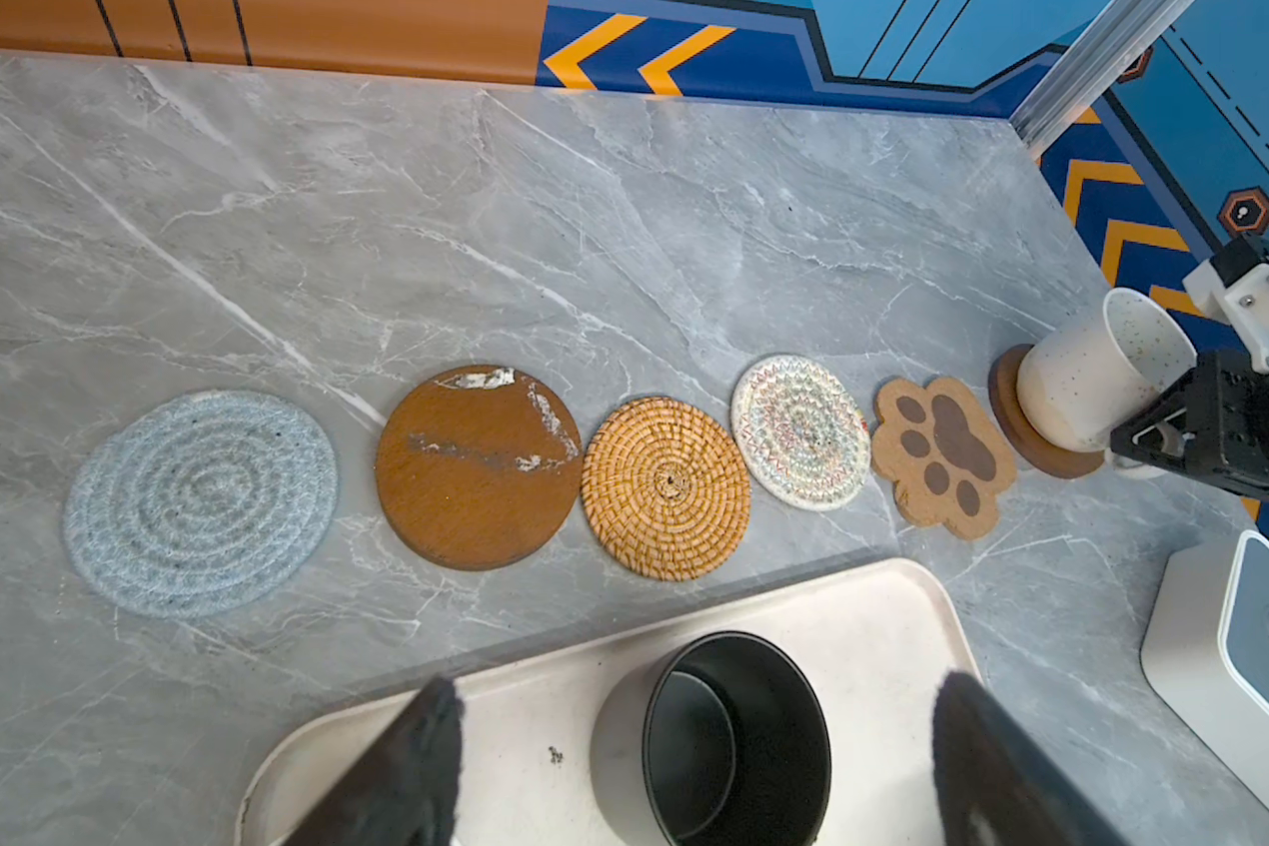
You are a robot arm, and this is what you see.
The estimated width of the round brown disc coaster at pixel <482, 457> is 108 mm.
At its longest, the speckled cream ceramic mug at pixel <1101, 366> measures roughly 125 mm.
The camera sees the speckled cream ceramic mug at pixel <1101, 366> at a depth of 463 mm.
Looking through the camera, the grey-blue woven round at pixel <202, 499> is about 324 mm away.
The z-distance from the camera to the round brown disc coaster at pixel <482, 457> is 373 mm.
